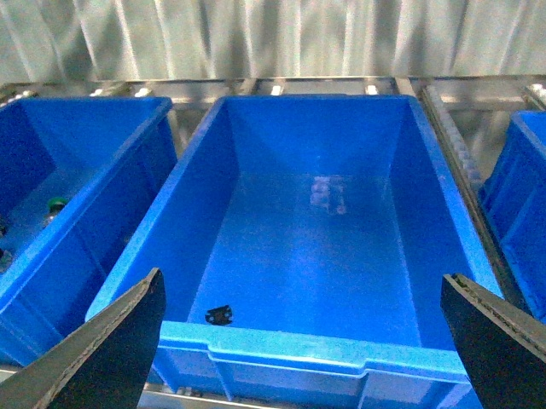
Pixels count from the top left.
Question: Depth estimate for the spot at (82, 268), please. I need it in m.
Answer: That's 0.425 meters.

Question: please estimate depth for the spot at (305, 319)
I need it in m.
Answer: Approximately 0.467 meters.

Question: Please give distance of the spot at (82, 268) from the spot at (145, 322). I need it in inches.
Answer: approx 15.7 inches

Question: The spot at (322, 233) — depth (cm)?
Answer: The spot at (322, 233) sits about 59.9 centimeters away.

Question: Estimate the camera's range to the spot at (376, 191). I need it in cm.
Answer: 68.3 centimeters, roughly.

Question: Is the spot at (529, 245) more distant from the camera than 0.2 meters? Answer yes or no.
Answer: yes

